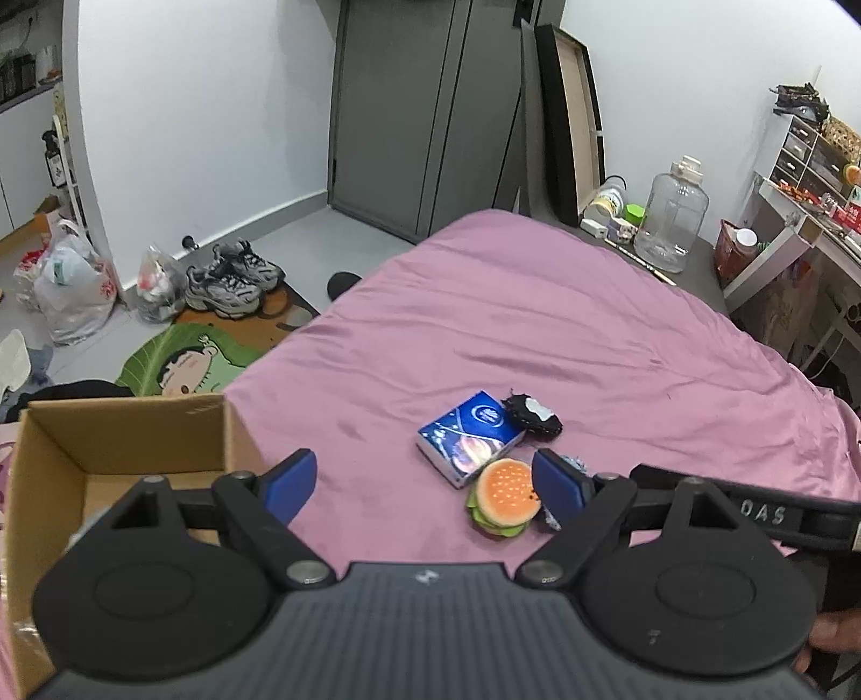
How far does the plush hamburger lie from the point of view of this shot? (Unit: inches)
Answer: around 10.2 inches
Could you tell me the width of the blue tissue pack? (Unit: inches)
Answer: around 2.0 inches
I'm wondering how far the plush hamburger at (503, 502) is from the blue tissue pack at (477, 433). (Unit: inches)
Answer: around 2.4 inches
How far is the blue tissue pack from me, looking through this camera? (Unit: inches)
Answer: around 11.9 inches
